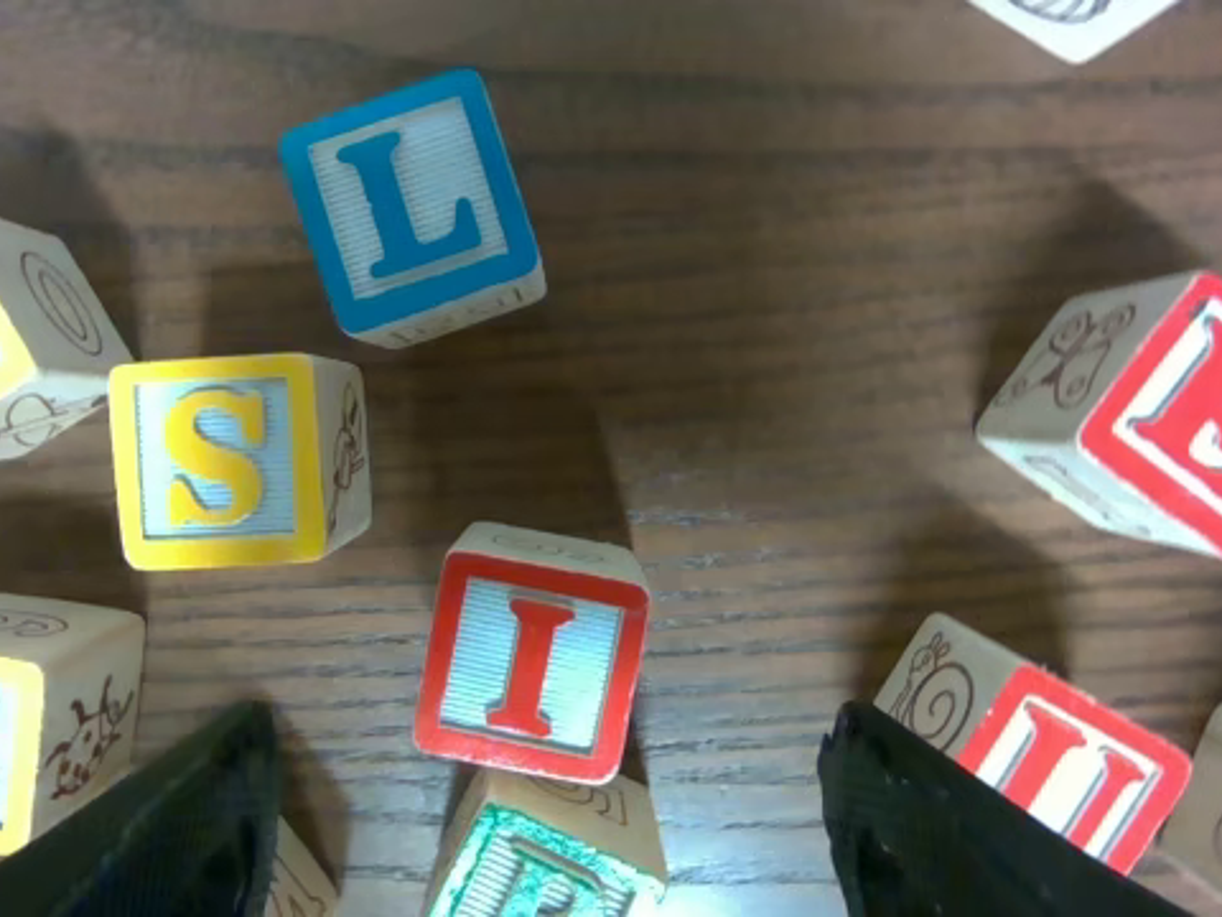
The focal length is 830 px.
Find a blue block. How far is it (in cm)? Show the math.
Location: (398, 169)
Opposite edges: (311, 248), (514, 179)
Apparent size = sqrt((514 - 311)^2 + (248 - 179)^2) = 214 px
Real size: about 3.0 cm
Distance from the camera = focal length * real size / apparent size = 830 * 3.0 / 214 = 11.6 cm
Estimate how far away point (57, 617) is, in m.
0.14
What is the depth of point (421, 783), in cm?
15.0
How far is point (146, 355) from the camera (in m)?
0.15
